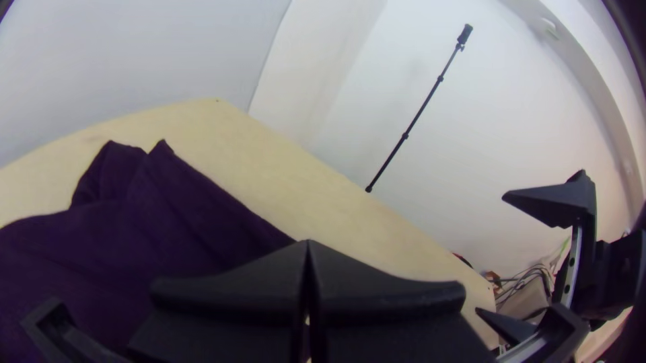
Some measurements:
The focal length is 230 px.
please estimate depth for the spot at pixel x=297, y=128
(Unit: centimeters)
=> 132.9 centimeters.
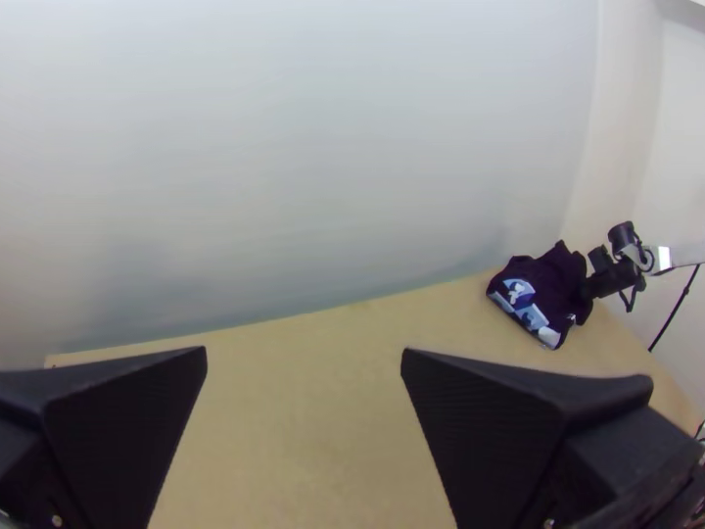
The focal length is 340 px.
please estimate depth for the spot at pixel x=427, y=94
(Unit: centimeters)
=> 59.2 centimeters.
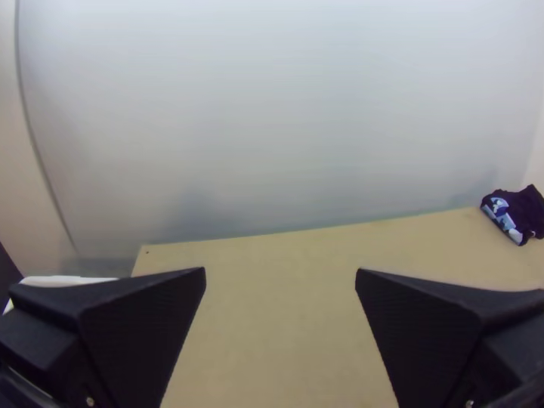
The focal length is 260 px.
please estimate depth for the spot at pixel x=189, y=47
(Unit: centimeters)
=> 48.1 centimeters.
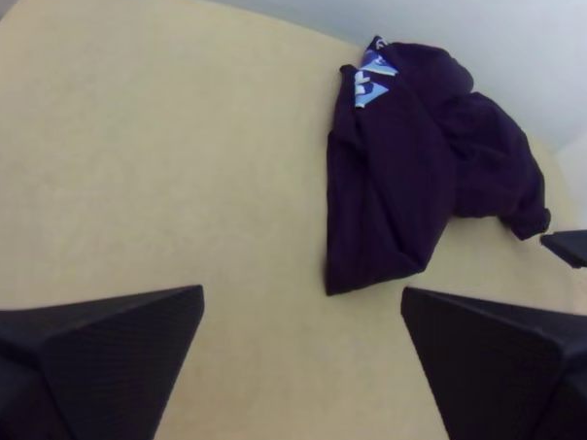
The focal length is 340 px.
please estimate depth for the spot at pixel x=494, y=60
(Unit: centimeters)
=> 60.8 centimeters.
